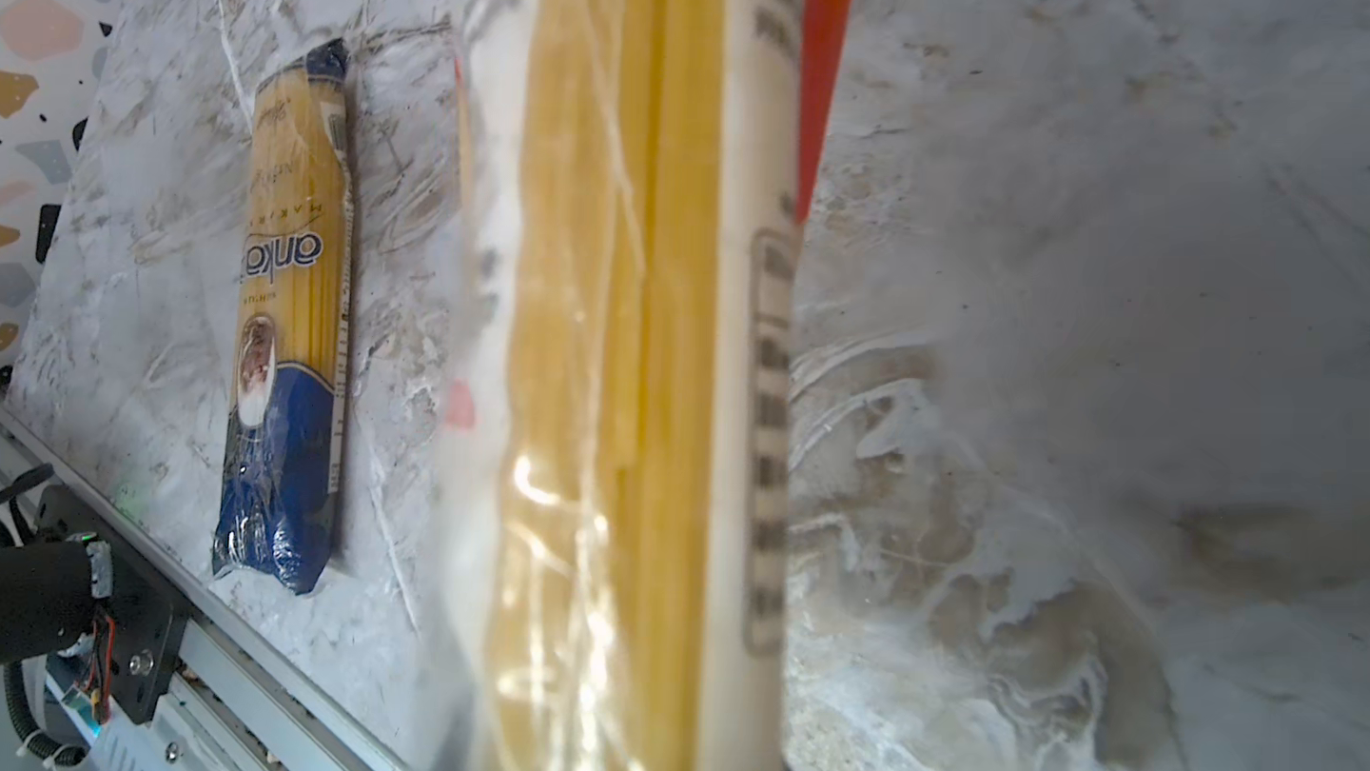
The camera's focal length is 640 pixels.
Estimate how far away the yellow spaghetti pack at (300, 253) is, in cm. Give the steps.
Actual size ~ 26.0 cm
Opposite edges: (270, 573), (321, 46)
Apparent size = sqrt((321 - 270)**2 + (573 - 46)**2) = 529 px
Depth = focal length * actual size / apparent size = 640 * 26.0 / 529 = 31.5 cm
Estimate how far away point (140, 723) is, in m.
0.38
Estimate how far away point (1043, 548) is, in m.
0.19
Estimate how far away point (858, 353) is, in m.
0.22
